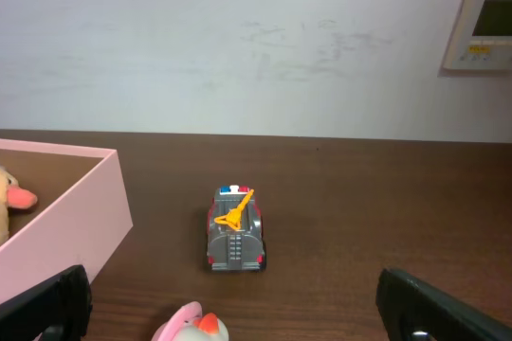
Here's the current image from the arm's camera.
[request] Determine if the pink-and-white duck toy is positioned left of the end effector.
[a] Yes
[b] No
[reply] [a] Yes
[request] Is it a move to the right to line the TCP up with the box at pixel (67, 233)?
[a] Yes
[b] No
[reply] [b] No
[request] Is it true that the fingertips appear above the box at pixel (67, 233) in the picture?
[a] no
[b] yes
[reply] [a] no
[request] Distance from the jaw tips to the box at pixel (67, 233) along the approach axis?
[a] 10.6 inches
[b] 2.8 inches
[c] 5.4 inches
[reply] [c] 5.4 inches
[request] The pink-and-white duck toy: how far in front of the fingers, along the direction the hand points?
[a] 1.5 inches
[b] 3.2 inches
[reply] [b] 3.2 inches
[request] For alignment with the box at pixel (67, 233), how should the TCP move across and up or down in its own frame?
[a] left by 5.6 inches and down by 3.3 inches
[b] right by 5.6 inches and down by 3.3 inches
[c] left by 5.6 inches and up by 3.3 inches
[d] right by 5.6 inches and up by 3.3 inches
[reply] [a] left by 5.6 inches and down by 3.3 inches
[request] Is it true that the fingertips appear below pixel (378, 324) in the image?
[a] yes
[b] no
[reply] [b] no
